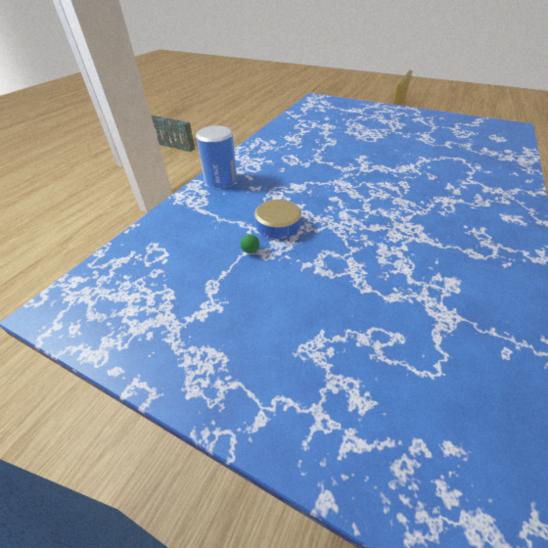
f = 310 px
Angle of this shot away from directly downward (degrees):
44°
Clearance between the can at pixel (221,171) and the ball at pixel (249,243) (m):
0.200 m
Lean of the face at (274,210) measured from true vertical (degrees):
90°
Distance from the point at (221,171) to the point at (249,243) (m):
0.228 m
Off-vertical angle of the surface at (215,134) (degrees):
88°
